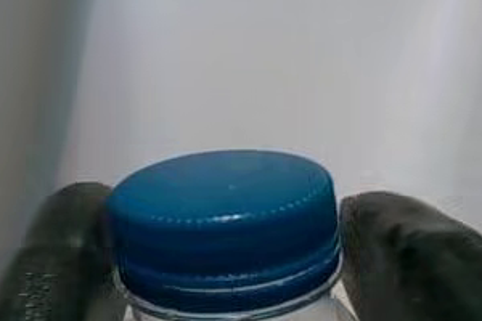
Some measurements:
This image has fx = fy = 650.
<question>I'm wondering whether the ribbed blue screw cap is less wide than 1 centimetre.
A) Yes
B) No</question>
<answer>B</answer>
